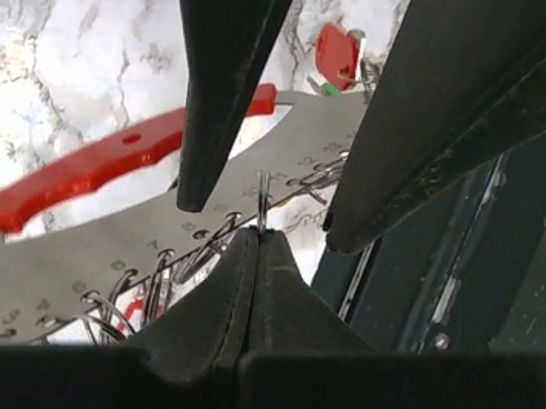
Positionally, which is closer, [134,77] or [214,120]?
[214,120]

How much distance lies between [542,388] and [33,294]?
13.6 centimetres

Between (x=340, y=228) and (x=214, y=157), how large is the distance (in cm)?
3.6

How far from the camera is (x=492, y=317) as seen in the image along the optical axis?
455mm

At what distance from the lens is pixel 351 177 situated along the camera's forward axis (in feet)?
0.409

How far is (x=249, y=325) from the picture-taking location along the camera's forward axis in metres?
0.091

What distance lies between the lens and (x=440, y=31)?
0.328 ft

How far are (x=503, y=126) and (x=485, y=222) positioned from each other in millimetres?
363

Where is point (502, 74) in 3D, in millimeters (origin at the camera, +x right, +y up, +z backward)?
(30, 17, -78)

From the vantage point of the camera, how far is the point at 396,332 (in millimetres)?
437

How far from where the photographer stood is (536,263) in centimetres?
45.1

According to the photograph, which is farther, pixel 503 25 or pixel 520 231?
pixel 520 231

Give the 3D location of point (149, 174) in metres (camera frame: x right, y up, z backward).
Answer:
(-0.073, 0.018, -0.358)

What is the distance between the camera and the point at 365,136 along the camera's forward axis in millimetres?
123

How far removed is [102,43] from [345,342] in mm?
287

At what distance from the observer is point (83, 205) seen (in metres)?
0.352

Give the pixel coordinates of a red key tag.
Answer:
[334, 56]

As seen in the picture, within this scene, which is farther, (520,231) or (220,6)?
(520,231)
